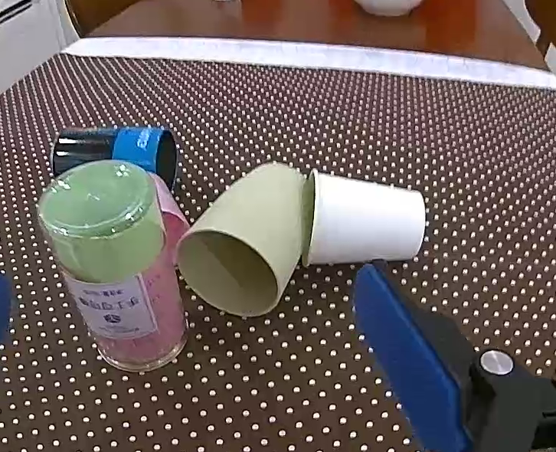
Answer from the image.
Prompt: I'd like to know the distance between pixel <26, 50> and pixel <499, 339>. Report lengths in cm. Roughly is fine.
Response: 171

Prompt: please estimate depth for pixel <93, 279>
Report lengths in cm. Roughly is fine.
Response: 24

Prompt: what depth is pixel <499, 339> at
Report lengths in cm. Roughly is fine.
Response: 32

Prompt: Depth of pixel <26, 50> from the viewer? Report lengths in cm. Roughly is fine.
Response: 145

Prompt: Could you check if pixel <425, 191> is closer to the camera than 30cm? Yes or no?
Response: no

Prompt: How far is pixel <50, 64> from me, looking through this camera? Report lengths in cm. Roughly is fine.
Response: 69

